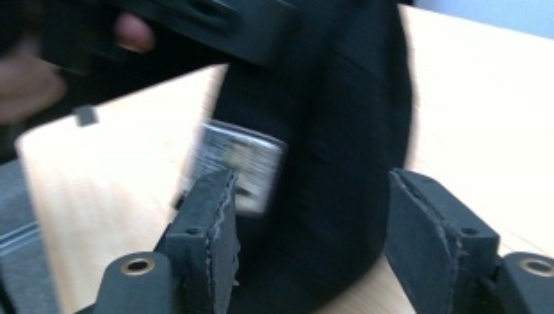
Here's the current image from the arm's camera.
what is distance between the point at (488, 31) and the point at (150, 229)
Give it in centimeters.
roughly 51.8 centimeters
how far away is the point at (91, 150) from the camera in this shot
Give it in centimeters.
38.4 centimeters.
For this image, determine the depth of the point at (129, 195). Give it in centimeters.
32.2 centimeters from the camera.
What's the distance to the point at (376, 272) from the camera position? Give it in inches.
9.4 inches, roughly.
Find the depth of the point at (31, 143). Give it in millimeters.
About 405 millimeters.
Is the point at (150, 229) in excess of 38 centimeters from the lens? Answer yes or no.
No
